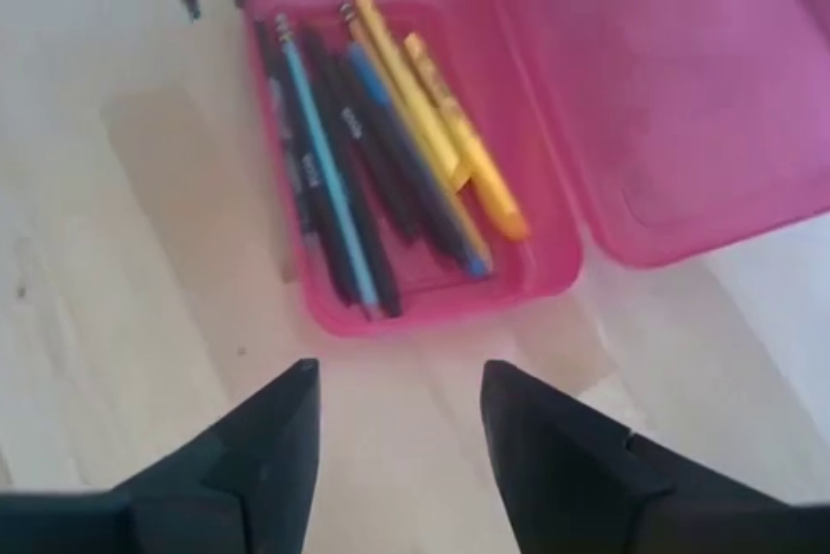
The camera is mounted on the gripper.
How far would the fingers have to move in a straight line to touch the tray near x=544, y=256?
Answer: About 8.8 inches.
